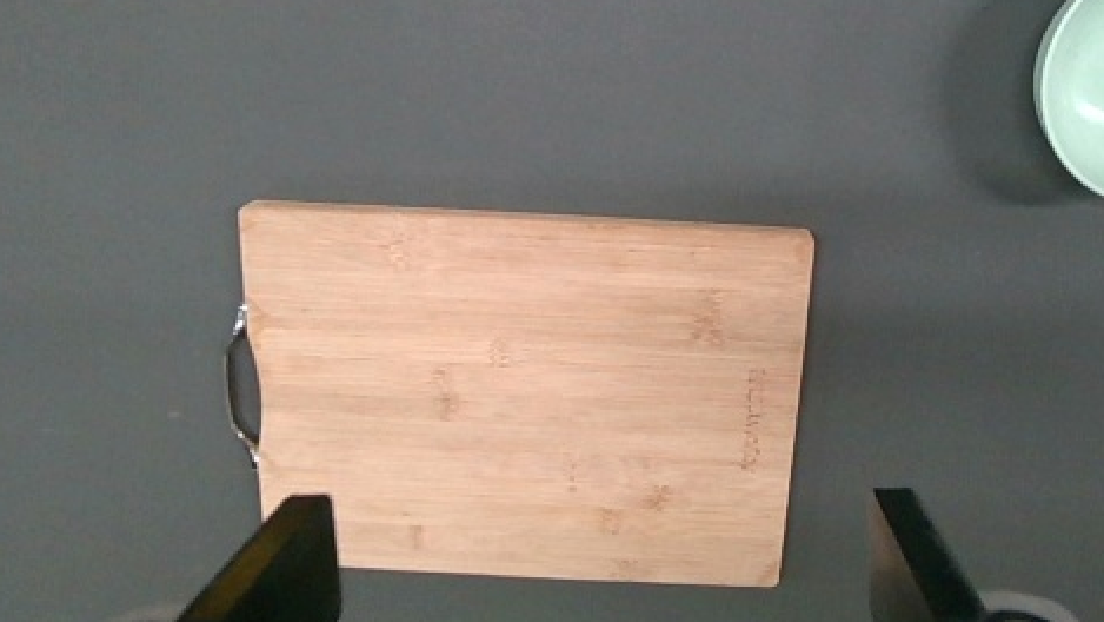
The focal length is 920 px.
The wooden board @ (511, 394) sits 54.9 cm from the camera.
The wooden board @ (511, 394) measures 32.4 cm across.
